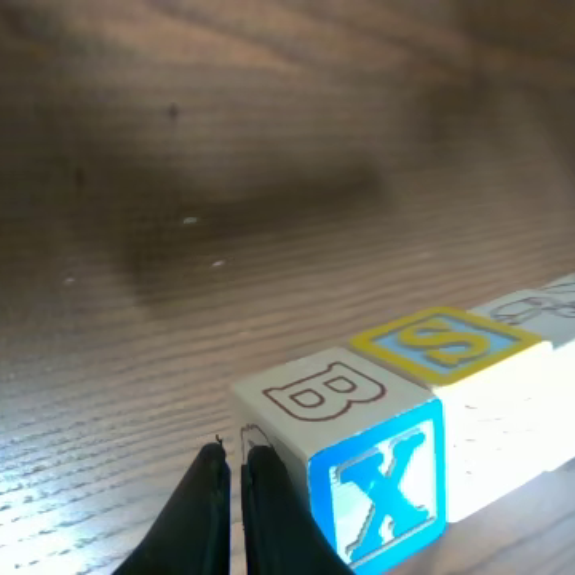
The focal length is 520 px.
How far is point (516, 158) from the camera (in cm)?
27.1
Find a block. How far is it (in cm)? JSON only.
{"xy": [350, 422], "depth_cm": 8.8}
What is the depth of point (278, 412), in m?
0.09
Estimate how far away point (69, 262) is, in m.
0.15
